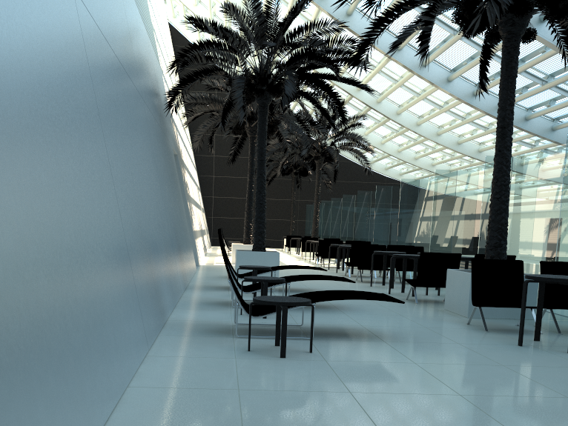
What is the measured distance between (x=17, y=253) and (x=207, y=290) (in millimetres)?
9128

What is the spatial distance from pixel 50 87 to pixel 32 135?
79cm

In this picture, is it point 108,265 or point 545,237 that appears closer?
point 108,265

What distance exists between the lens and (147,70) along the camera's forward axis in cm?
1330

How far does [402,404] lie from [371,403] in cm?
21

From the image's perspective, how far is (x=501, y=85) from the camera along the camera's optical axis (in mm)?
10062

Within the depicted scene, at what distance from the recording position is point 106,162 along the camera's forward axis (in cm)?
568

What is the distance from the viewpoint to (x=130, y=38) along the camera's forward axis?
10.8 m

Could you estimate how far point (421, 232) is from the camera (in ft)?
57.4

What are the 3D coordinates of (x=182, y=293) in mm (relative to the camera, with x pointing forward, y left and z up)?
(11020, 1746, -1374)

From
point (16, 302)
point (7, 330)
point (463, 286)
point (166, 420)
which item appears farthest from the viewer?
point (463, 286)

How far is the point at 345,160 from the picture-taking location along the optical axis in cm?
4061

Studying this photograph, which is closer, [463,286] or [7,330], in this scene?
[7,330]

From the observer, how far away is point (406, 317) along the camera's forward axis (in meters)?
9.11

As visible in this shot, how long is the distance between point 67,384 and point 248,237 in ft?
59.2

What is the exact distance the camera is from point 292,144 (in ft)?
88.0

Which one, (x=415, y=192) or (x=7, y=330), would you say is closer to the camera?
(x=7, y=330)

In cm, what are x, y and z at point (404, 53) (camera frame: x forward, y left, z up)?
(2180, -381, 499)

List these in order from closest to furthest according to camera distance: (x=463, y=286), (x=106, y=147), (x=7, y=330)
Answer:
1. (x=7, y=330)
2. (x=106, y=147)
3. (x=463, y=286)

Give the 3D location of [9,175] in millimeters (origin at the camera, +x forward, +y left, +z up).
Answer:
(2870, 1220, 168)

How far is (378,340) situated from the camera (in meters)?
7.03

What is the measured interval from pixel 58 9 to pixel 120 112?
8.17ft

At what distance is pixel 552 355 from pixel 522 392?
6.26ft
